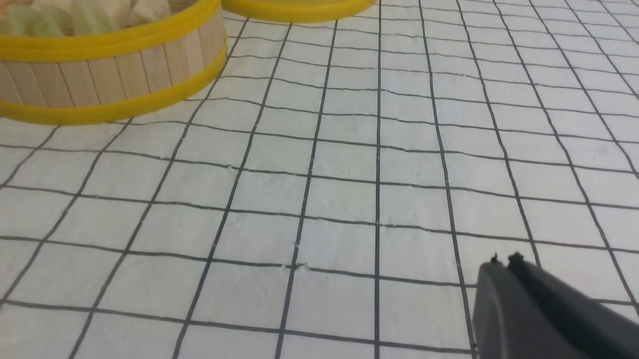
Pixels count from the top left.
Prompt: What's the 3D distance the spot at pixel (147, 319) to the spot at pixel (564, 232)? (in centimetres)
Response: About 25.2cm apart.

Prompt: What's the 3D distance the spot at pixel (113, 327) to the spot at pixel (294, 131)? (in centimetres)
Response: About 18.7cm apart.

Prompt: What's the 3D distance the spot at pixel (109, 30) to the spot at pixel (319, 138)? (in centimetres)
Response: About 20.1cm apart.

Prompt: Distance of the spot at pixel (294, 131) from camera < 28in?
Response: yep

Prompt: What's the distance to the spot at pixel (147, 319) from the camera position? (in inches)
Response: Looks like 9.1in.

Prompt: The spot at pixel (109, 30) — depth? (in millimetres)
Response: Depth: 378mm.

